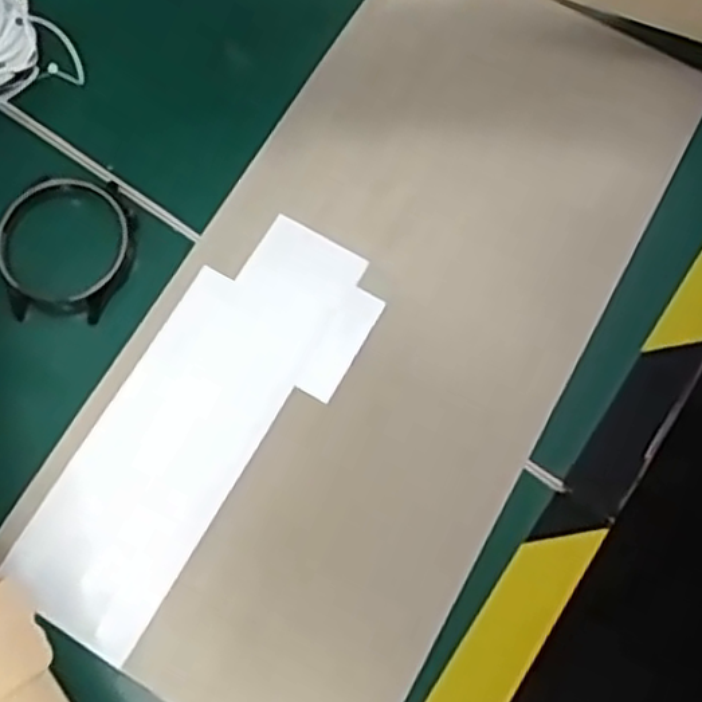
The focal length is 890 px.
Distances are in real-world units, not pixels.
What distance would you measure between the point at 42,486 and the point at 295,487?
107mm

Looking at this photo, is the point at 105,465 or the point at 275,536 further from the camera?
the point at 275,536

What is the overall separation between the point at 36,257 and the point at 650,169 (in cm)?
22.1

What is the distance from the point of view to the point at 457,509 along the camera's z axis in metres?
0.361

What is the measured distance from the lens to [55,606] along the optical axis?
0.891 ft

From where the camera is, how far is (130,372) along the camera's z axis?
0.293 metres

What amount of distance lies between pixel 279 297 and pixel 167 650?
0.137 meters

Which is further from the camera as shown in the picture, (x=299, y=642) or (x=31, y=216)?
(x=299, y=642)

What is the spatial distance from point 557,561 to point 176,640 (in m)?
0.142

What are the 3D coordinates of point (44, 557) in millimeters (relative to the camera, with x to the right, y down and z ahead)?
(-95, 63, 276)

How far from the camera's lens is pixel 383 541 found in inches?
14.15

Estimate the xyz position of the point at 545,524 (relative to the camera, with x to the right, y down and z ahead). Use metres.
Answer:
(0.059, 0.053, 0.285)

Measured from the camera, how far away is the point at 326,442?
0.360m

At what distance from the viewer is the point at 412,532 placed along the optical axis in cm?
36.0

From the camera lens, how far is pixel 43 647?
238mm

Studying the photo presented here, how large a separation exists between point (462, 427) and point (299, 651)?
10.5cm

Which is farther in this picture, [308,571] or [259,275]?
[308,571]

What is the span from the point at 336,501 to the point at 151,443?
0.310 ft

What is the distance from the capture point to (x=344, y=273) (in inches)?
11.76

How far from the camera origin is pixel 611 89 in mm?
331

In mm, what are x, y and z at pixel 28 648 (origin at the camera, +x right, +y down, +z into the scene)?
(-84, 76, 232)
